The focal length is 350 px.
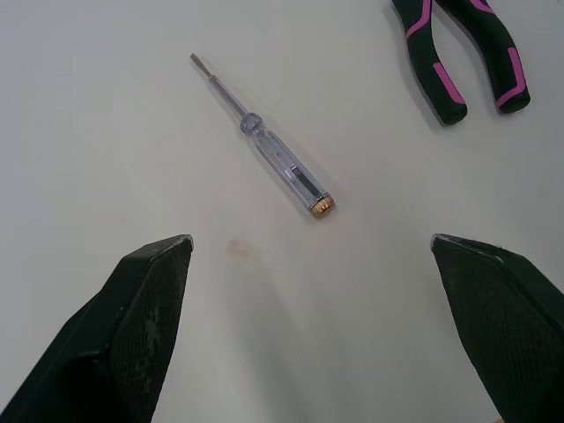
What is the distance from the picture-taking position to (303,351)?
0.16 meters

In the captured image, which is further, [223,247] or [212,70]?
[212,70]

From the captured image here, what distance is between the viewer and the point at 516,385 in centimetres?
6.7

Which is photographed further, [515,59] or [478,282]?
[515,59]

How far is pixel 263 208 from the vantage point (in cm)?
18.9

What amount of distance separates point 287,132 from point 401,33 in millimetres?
94

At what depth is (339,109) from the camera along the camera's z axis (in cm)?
20.1

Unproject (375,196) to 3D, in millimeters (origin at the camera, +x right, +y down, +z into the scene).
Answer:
(48, -8, 184)

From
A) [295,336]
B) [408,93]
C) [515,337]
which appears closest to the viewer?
[515,337]

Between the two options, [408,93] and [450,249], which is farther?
[408,93]

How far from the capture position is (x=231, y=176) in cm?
19.8

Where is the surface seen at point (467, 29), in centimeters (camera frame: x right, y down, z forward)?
(10.5, -10.4, 19.6)

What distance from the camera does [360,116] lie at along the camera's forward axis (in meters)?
0.20

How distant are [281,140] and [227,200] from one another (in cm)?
4.6

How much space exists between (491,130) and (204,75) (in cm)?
17.3

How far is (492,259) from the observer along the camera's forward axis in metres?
0.07

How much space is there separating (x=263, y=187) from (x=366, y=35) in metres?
0.12

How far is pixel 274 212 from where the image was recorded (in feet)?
0.61

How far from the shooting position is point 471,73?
19.5 cm

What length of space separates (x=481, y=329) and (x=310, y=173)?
12.9 centimetres

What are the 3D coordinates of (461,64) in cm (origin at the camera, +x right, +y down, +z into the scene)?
(10.1, -8.4, 19.8)

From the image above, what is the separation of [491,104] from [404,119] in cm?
4.8

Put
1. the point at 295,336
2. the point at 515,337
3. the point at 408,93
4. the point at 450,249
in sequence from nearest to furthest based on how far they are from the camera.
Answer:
the point at 515,337 → the point at 450,249 → the point at 295,336 → the point at 408,93
